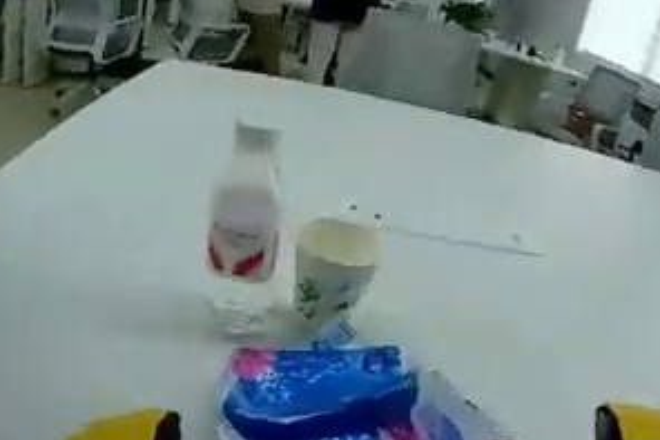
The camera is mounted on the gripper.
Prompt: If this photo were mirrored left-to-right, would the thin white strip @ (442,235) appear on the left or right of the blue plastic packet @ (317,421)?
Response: left

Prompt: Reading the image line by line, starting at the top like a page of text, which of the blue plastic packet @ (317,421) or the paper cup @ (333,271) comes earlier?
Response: the paper cup

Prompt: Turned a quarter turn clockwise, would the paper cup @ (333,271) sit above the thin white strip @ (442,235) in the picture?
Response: yes

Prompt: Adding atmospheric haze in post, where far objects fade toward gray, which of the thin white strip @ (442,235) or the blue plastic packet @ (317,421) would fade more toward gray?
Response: the thin white strip

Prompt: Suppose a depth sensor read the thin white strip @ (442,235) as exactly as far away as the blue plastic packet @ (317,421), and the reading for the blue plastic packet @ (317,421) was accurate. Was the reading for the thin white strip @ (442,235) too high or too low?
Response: too low

